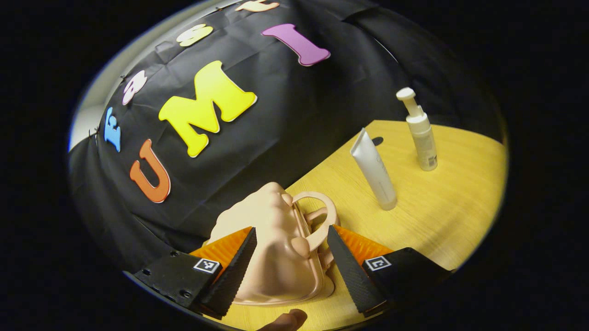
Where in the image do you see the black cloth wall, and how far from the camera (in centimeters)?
(294,128), 45.4 centimeters

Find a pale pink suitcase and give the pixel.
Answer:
(275, 257)

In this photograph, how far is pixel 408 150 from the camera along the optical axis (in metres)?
0.297

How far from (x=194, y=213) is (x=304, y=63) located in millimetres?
798

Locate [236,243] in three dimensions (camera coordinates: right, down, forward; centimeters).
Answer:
(-4.8, 7.3, 10.0)

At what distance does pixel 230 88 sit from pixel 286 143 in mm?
291

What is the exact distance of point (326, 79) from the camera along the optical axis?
40.6 centimetres

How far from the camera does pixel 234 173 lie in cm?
47.5

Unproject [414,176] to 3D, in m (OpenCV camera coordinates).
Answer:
(0.256, 0.022, 0.230)

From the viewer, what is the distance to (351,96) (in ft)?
1.416

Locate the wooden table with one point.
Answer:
(441, 211)

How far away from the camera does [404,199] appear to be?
0.689 ft

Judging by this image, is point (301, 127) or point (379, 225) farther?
point (301, 127)

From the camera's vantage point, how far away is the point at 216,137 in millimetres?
432

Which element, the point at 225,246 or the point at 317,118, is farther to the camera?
the point at 317,118

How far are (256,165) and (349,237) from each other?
413 mm

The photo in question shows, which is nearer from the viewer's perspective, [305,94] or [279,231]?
[279,231]

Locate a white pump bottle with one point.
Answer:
[420, 133]

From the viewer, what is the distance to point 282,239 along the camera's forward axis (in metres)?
0.151

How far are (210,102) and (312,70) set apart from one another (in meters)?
0.368

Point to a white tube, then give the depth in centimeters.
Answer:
(375, 171), 17.2 centimeters

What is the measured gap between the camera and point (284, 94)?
415mm
